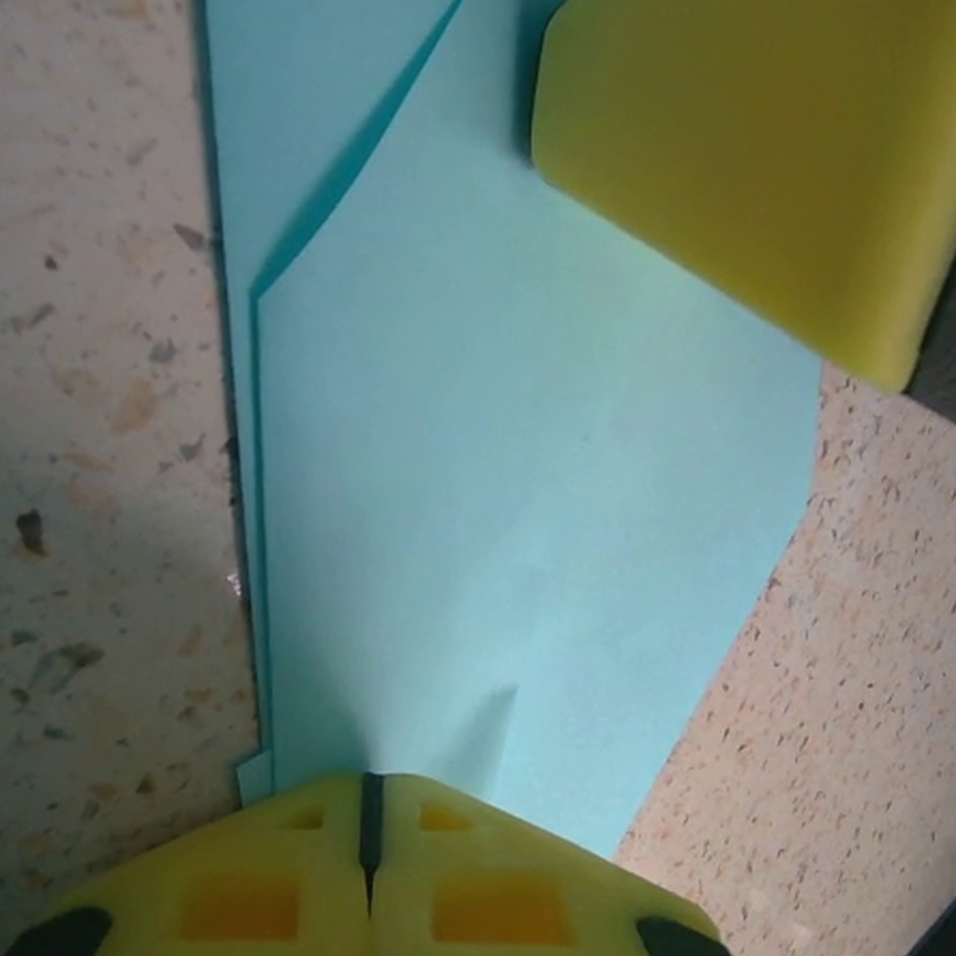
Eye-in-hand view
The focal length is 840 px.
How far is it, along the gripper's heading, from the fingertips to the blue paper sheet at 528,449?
2.1 cm
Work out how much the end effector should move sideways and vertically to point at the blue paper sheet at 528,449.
1.7 cm right and 3.6 cm up
